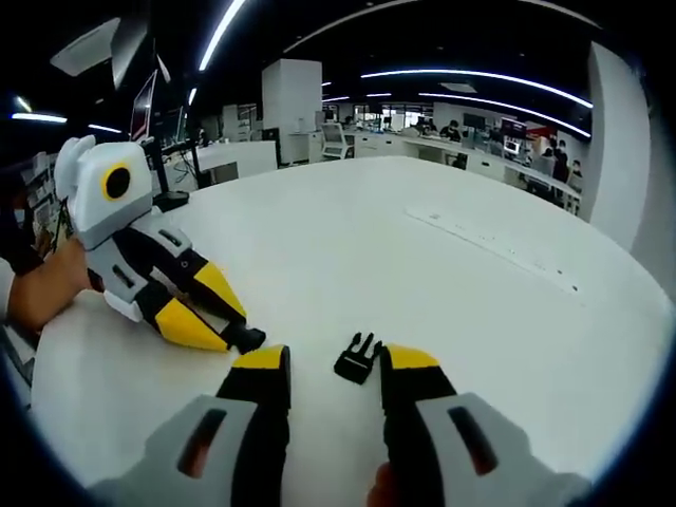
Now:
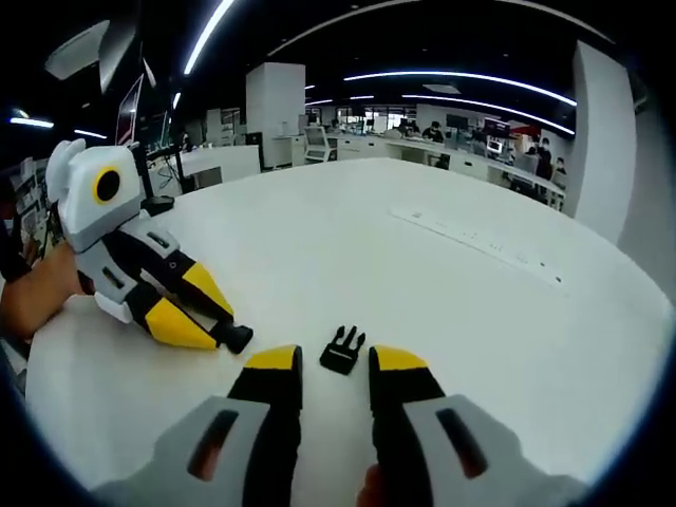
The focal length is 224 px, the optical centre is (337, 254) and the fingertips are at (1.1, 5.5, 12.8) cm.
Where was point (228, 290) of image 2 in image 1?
[241, 291]
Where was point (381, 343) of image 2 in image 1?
[395, 342]
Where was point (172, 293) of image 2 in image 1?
[184, 292]
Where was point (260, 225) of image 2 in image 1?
[278, 223]
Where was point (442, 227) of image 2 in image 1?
[459, 229]
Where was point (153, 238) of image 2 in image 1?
[165, 235]
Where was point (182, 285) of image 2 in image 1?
[193, 285]
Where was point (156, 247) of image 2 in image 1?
[168, 245]
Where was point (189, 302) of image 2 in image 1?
[201, 302]
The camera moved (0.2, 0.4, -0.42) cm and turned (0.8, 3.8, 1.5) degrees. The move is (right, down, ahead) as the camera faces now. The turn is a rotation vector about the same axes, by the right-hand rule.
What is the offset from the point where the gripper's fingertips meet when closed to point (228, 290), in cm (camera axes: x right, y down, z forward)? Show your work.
Same point in image 1: (241, 291)
Lens distortion: small
Corrected for the turn = (241, 291) rotated by (-0.8, -3.8, -1.5) degrees = (224, 298)
Shift in y = 298 − 290 = 8 px, too small to triangulate
Depth by eye ≈ 17.3 cm
Right of the camera ≈ -9.2 cm
Down from the camera ≈ 3.1 cm
From the fingertips = (right, down, depth) − fingertips = (-9.2, 3.1, 17.3) − (1.1, 5.5, 12.8) = (-10.3, -2.4, 4.5) cm
If I closed now, would that point be between the fingertips? no
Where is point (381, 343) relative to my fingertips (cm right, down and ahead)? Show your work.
Same point in image 1: (395, 342)
Lens distortion: small
Corrected for the turn = (395, 342) rotated by (-0.8, -3.8, -1.5) degrees = (382, 343)
Shift in x = 382 − 381 = 1 px, too small to triangulate
Depth by eye ≈ 13.3 cm
Right of the camera ≈ 2.8 cm
Down from the camera ≈ 5.7 cm
From the fingertips = (right, down, depth) − fingertips = (2.8, 5.7, 13.3) − (1.1, 5.5, 12.8) = (1.7, 0.2, 0.5) cm
If I closed now, would that point be between the fingertips? maybe
